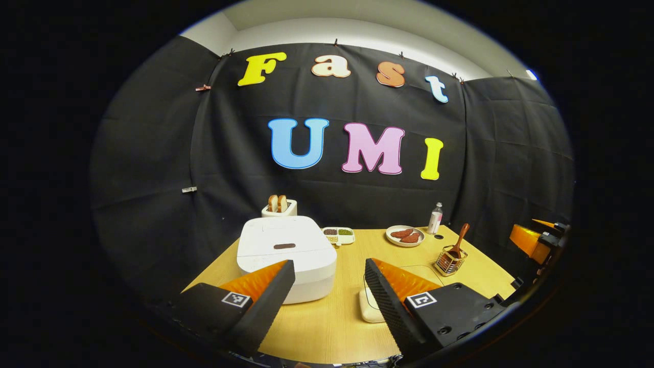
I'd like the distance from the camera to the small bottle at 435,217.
About 72.3 centimetres

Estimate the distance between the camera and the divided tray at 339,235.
About 75.0 centimetres

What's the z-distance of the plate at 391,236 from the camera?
About 73.2 centimetres

